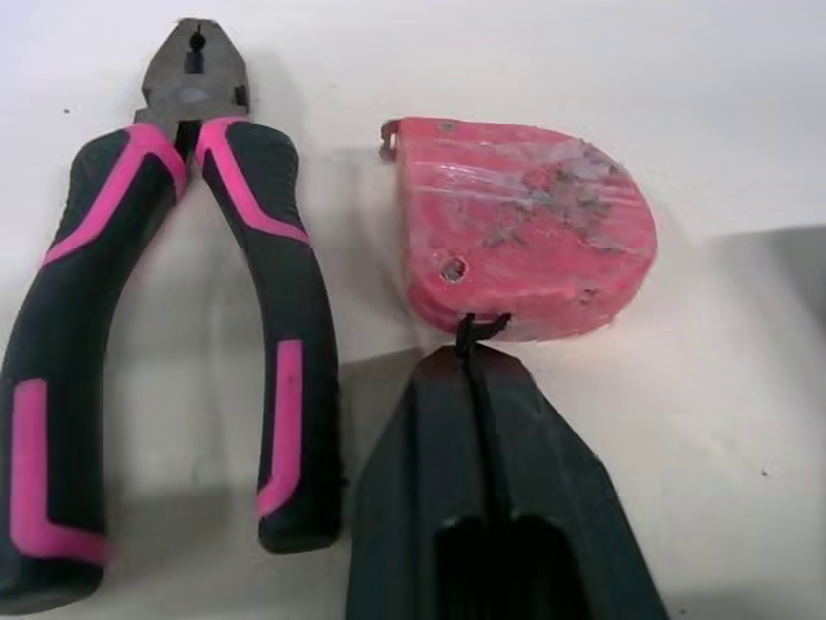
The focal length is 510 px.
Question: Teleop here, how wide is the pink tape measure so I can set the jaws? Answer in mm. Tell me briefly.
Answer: About 55 millimeters.

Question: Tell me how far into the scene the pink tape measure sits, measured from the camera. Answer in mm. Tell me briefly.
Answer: Close to 103 millimeters.

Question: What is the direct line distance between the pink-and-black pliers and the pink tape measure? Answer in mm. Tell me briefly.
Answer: Estimated: 47 millimeters.

